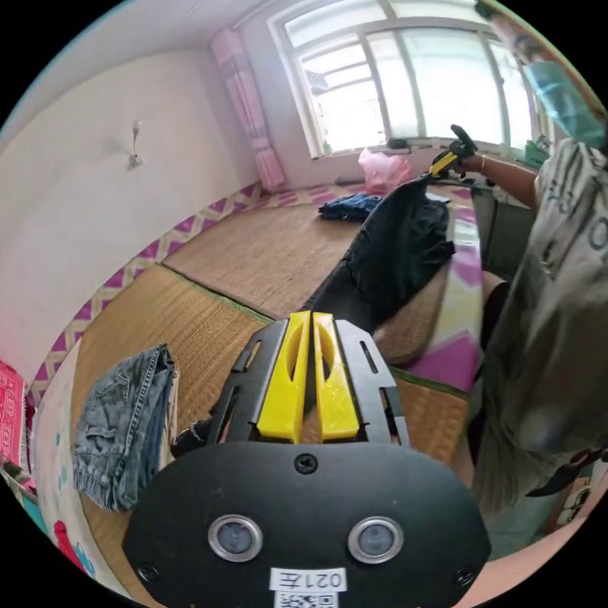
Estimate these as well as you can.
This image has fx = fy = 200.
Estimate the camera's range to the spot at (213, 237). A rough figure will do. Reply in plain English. The distance between the lens and the spot at (213, 237) is 1736 mm.
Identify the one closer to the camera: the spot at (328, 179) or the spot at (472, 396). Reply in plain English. Looking at the spot at (328, 179) and the spot at (472, 396), what sits nearer the lens is the spot at (472, 396).
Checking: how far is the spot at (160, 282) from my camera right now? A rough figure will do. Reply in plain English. The spot at (160, 282) appears at a camera distance of 1274 mm.
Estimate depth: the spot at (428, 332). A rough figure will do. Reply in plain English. Looking through the camera, the spot at (428, 332) is about 452 mm away.
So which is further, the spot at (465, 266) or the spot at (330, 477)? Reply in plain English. Comparing the spot at (330, 477) and the spot at (465, 266), the more distant object is the spot at (465, 266).
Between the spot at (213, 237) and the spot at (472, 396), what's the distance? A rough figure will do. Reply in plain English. As the crow flies, the spot at (213, 237) to the spot at (472, 396) is 2058 mm.
